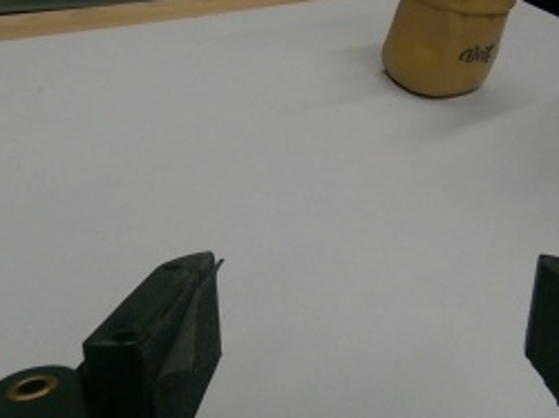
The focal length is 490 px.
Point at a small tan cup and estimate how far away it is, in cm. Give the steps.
Location: (439, 50)
Opposite edges: (385, 46), (497, 46)
Size in pixels = 497 - 385 = 112 px
True size ~ 8.0 cm
Depth = focal length * true size / size in pixels = 490 * 8.0 / 112 = 35.0 cm
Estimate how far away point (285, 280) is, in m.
0.215
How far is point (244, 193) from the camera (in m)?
0.253
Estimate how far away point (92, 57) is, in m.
0.333
